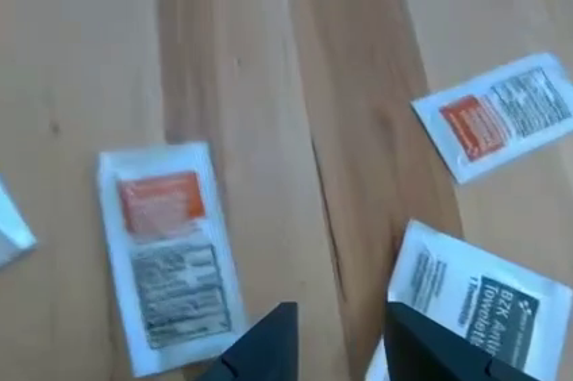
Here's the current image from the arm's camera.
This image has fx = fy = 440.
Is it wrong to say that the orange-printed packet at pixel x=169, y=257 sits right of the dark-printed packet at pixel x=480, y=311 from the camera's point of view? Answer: yes
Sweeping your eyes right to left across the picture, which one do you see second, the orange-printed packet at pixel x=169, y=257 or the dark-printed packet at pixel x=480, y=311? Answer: the orange-printed packet
